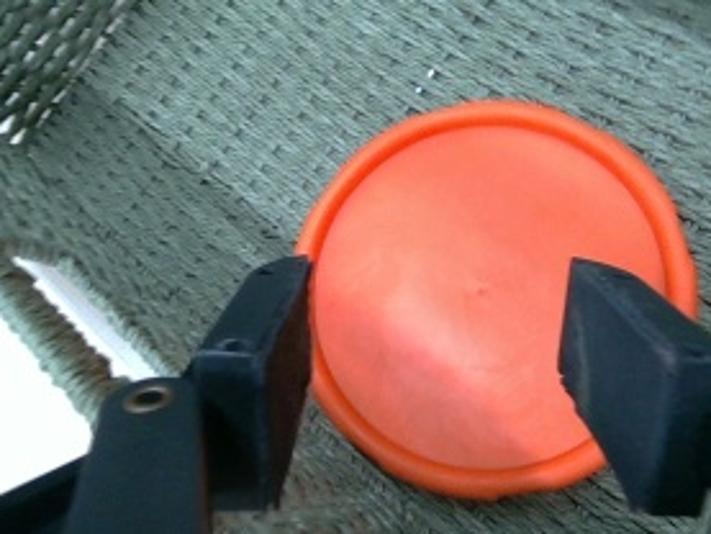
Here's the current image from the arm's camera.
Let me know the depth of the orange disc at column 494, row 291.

210 mm.

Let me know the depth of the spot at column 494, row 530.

206 mm.

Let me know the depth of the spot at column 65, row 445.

288 mm.

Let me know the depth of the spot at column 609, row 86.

227 mm.

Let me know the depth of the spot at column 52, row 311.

163 mm.

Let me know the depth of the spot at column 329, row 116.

271 mm.

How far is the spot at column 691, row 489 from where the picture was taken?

72 mm.

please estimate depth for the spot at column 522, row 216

211 mm.

